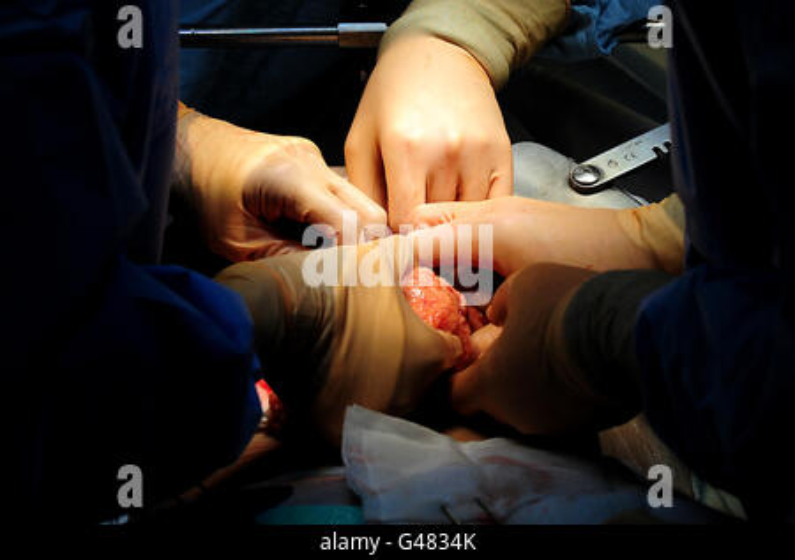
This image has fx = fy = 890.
Which one's further back, pixel (764, 32) or the latex surgical glove near (553, 235)? Answer: the latex surgical glove near (553, 235)
Which one's further back, pixel (401, 378) or pixel (765, 108)? Answer: pixel (401, 378)
Let me know the depth of pixel (414, 32). Use centimeters. Answer: about 72.9 cm
Next, the distance between pixel (765, 108) and the latex surgical glove near (553, 235). Use centimeters. Answer: about 24.5 cm
need distance pixel (764, 32) to pixel (401, 378)
Use centimeters. Answer: about 28.5 cm
